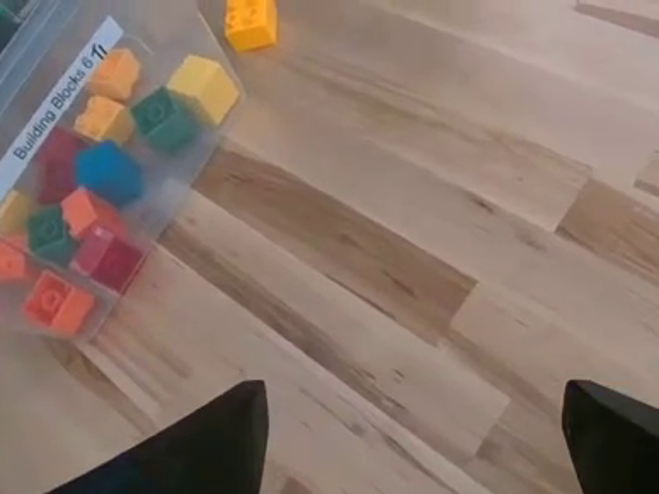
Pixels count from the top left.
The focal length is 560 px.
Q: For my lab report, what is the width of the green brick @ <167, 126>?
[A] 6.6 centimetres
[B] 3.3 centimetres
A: B
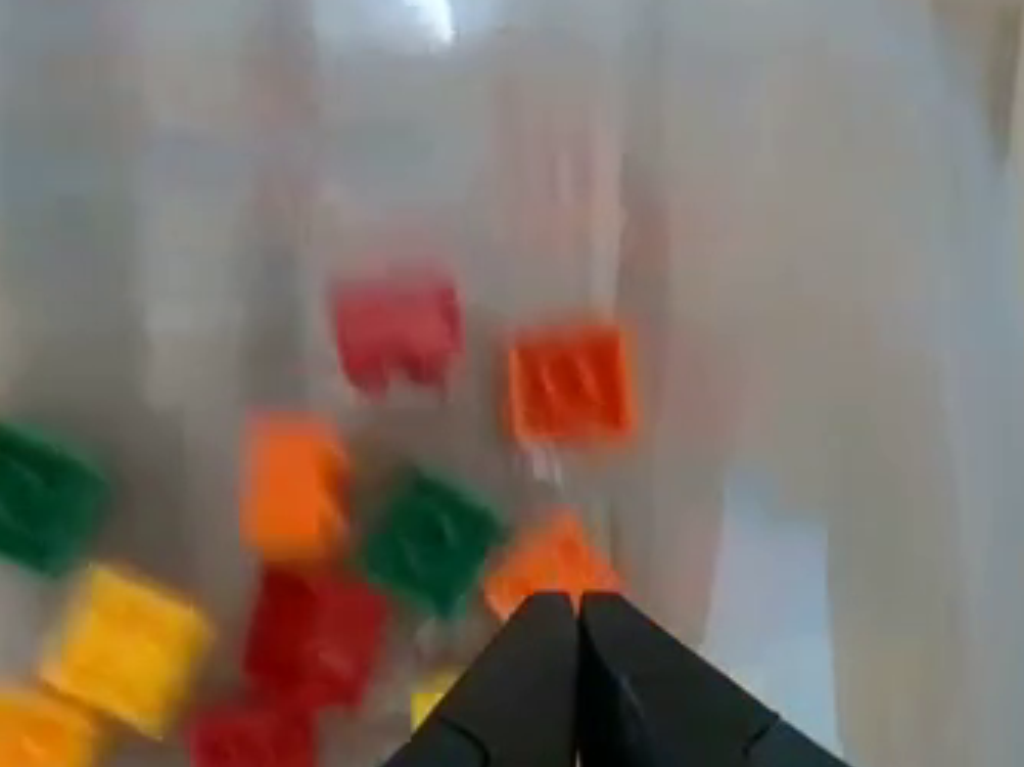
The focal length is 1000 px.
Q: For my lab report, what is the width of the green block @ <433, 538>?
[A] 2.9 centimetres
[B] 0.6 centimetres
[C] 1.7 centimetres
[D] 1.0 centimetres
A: A
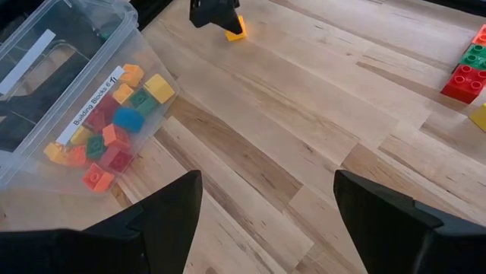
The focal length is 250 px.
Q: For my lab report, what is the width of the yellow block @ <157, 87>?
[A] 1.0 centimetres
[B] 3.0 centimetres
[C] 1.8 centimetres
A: B
